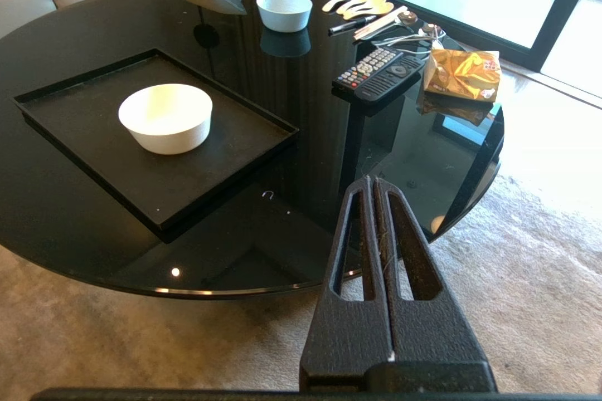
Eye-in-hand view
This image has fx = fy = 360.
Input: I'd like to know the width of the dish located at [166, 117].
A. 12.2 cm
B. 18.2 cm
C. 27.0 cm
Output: A. 12.2 cm
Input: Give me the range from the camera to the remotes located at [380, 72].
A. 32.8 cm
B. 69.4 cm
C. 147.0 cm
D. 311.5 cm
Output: B. 69.4 cm
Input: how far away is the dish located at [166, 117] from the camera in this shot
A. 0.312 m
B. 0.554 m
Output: B. 0.554 m
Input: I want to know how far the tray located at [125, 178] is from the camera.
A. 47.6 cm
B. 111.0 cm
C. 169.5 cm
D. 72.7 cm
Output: A. 47.6 cm
